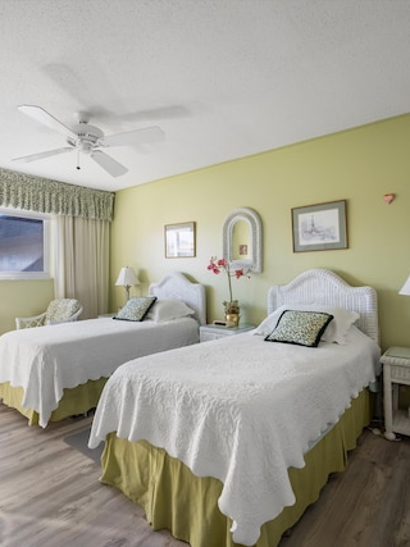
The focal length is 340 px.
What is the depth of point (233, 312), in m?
3.684
